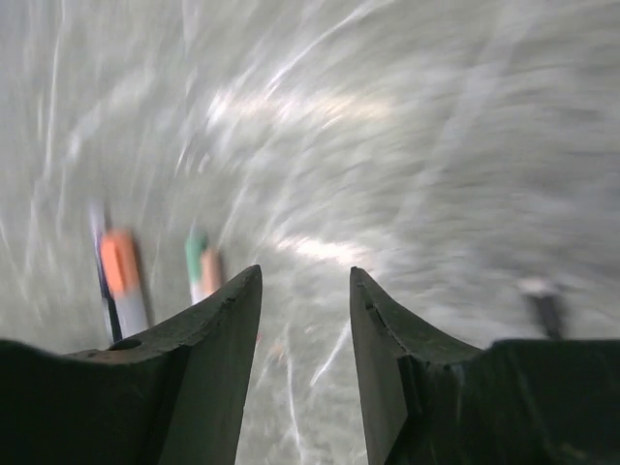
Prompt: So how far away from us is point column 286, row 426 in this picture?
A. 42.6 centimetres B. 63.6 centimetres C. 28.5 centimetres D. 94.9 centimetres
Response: C

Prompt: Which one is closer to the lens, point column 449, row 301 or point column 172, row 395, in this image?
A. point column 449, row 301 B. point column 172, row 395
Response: B

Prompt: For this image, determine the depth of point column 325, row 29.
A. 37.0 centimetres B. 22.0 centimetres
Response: B

